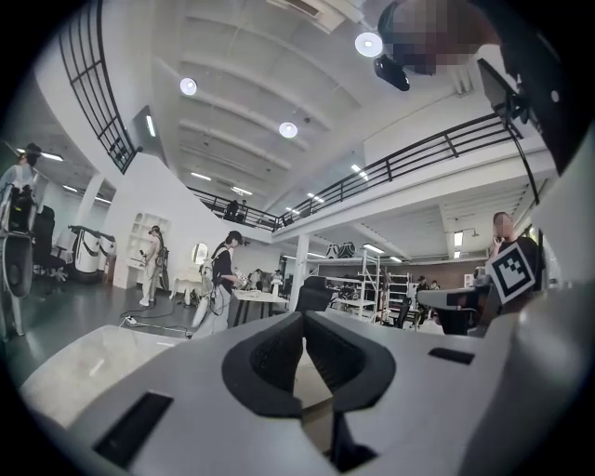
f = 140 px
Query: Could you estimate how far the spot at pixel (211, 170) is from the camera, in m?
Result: About 6.198 m.
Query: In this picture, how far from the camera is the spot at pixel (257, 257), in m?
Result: I'd estimate 6.059 m.
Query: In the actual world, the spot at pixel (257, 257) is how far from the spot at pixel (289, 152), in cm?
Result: approx 474.2 cm
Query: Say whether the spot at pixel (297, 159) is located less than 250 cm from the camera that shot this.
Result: No
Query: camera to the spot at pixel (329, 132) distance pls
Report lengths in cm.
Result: Roughly 415.2 cm from the viewpoint.
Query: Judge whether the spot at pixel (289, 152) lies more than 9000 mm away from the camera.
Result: No
